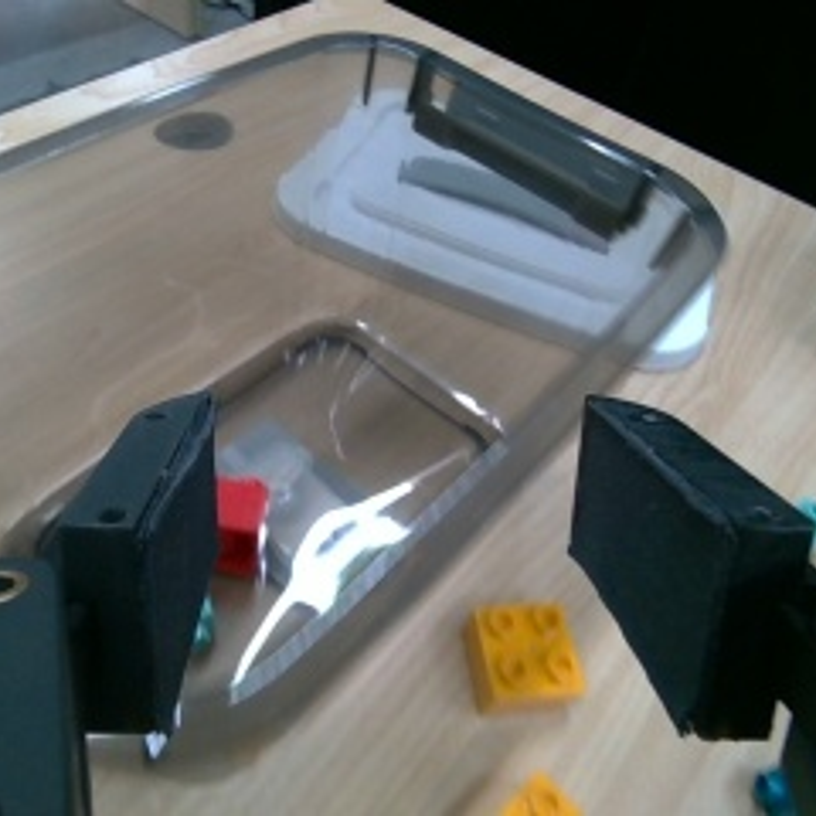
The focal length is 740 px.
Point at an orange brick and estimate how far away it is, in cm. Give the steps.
Location: (525, 671)
Edge pixels: (516, 605), (531, 706)
Apparent size = sqrt((531 - 516)^2 + (706 - 605)^2) = 102 px
Real size ≈ 3.3 cm
Distance from the camera = focal length * real size / apparent size = 740 * 3.3 / 102 = 23.9 cm
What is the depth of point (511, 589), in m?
0.28
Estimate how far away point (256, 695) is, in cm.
12.3
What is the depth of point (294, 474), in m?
0.30
